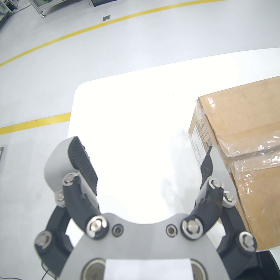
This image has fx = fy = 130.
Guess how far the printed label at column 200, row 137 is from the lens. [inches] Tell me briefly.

About 10.3 in from the camera.

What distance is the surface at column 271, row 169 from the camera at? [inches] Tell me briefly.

Its depth is about 6.3 in.

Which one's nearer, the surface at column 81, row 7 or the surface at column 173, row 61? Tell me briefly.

It looks like the surface at column 173, row 61 is nearer.

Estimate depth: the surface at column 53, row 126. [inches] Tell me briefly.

The camera is 53.4 in from the surface at column 53, row 126.

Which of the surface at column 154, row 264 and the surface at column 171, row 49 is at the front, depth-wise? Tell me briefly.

Going with the surface at column 154, row 264.

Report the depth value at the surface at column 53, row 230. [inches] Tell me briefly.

Depth: 2.8 in.

